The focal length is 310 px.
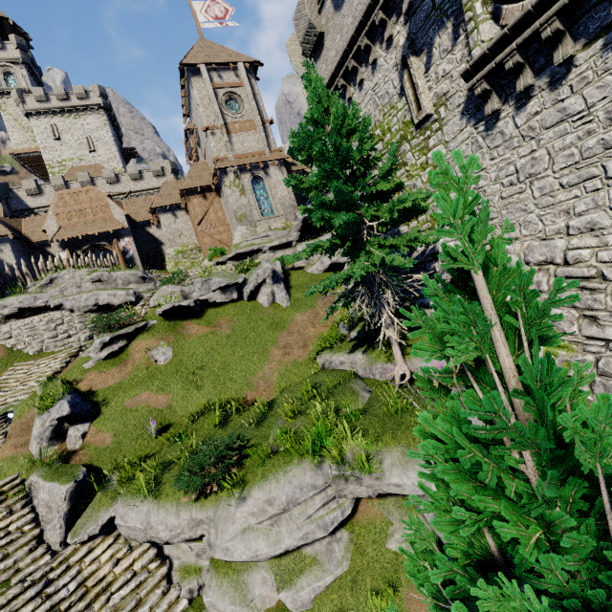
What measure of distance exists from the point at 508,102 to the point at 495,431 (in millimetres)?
10022

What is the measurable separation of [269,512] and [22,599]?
730 cm

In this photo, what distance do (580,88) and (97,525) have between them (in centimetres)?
1673

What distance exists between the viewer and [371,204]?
1028cm

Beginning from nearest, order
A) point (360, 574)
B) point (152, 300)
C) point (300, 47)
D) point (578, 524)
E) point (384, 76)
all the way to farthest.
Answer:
point (578, 524) < point (360, 574) < point (384, 76) < point (300, 47) < point (152, 300)

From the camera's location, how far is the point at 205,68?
85.9 feet

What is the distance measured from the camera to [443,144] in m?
10.1

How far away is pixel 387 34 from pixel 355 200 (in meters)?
6.74

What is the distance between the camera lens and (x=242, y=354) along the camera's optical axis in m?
15.4

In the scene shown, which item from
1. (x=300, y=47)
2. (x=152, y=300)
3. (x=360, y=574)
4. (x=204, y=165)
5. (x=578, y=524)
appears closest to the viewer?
(x=578, y=524)

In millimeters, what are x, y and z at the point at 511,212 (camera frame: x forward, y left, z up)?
(8789, -5891, 2678)

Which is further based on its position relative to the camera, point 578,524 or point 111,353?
point 111,353

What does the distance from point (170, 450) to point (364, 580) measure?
7.76 m

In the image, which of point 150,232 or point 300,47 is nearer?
point 300,47

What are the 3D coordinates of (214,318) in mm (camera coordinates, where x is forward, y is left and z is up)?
(17781, 5307, -750)

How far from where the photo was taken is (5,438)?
12352mm

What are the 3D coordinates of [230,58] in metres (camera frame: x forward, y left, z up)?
(27.38, 6.72, 22.11)

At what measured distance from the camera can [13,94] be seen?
4294 cm

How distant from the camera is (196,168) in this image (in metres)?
29.7

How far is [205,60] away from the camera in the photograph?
86.9ft

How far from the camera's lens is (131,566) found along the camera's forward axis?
343 inches

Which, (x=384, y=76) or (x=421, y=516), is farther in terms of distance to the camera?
(x=384, y=76)

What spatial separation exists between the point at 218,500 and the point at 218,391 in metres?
6.27
